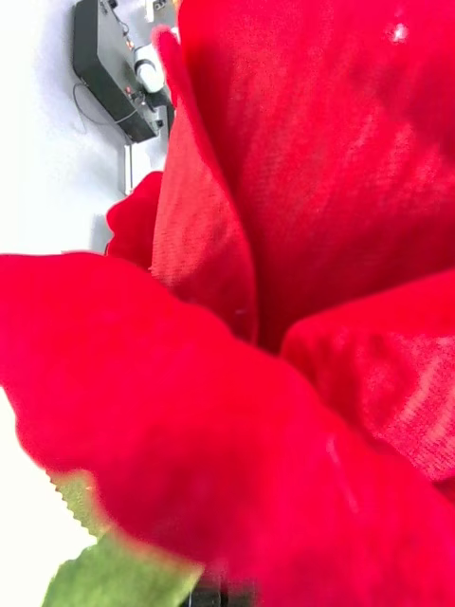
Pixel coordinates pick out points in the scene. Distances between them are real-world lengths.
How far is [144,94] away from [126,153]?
0.451 metres

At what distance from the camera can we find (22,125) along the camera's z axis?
1.698 metres

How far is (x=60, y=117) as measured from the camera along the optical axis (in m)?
1.971

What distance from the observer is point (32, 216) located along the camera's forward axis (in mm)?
1669

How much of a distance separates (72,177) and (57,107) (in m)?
0.385

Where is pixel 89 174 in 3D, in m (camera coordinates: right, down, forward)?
(-0.784, -0.751, 2.136)

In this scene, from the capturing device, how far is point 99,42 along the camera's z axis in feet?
7.060

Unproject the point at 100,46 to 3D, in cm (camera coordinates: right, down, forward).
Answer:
(-73.5, -150.8, 215.4)

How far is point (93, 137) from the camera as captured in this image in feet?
7.348

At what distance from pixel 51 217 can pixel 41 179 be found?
0.596ft

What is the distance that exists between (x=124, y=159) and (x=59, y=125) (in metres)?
0.630

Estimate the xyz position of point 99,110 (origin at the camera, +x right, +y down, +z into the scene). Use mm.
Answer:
(-807, -1238, 2357)

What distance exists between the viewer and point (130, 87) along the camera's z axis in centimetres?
242.6

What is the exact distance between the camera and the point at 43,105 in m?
1.865

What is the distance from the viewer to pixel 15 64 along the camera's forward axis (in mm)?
1734

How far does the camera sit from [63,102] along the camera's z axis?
6.632ft
